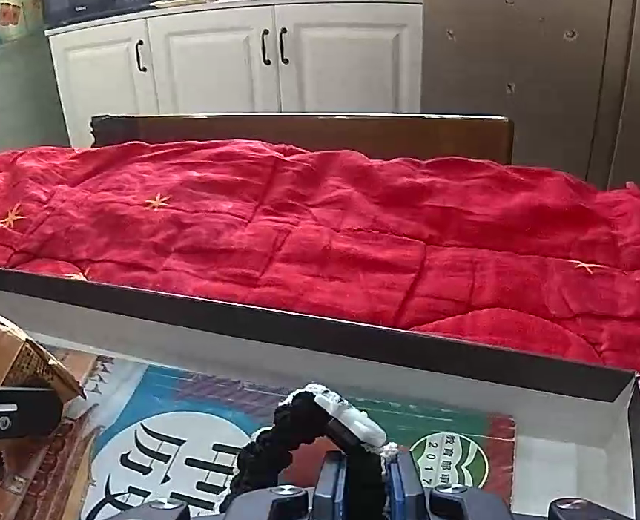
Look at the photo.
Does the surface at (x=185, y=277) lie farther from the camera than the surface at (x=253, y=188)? No.
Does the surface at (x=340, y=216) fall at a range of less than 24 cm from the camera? No.
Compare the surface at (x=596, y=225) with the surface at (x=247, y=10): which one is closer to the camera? Of the surface at (x=596, y=225) and the surface at (x=247, y=10), nearest the camera position is the surface at (x=596, y=225).
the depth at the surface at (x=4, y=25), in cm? The camera is separated from the surface at (x=4, y=25) by 176.2 cm.
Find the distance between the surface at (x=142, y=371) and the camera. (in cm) The surface at (x=142, y=371) is at a depth of 23.6 cm.
